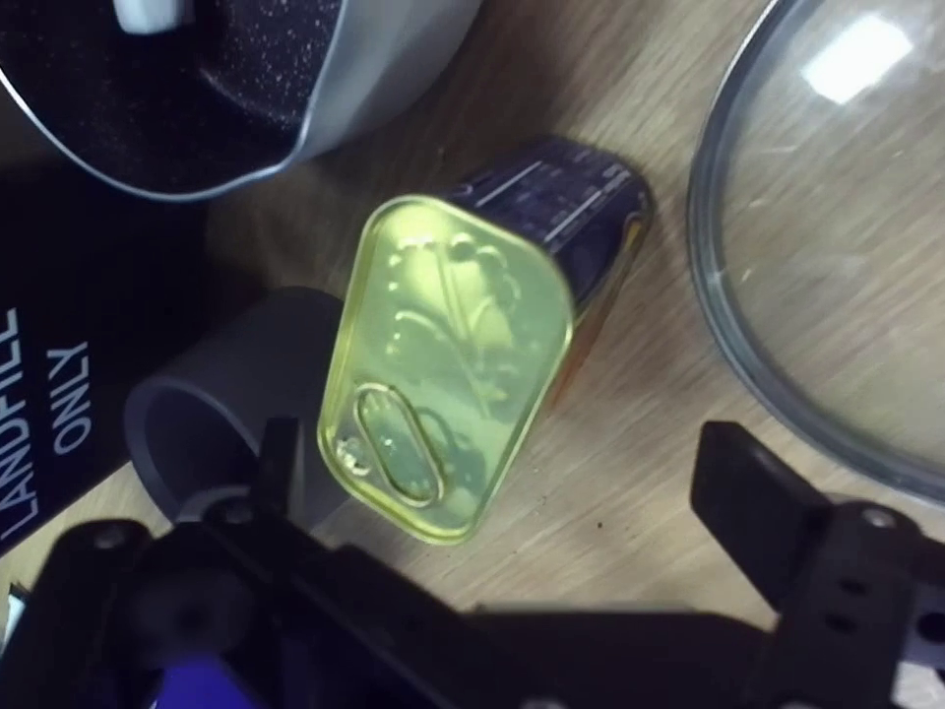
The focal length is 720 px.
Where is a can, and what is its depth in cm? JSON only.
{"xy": [493, 262], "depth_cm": 15.2}
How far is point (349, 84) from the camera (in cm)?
18.0
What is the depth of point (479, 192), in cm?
16.7
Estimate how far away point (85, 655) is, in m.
0.084
